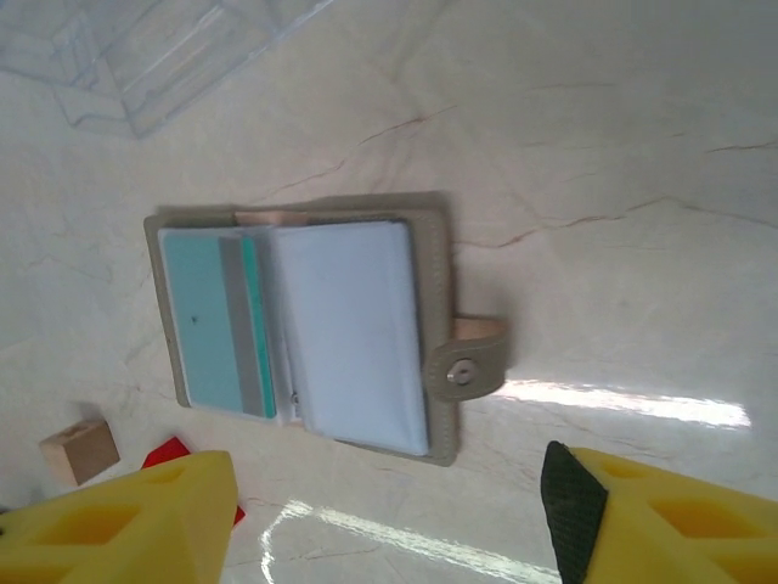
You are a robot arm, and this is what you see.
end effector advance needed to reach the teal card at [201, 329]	13.1 centimeters.
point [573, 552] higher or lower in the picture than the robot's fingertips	Lower.
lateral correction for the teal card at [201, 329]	Left.
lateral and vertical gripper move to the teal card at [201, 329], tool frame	Left: 9.0 centimeters; down: 4.4 centimeters.
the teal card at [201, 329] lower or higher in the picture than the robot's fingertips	Higher.
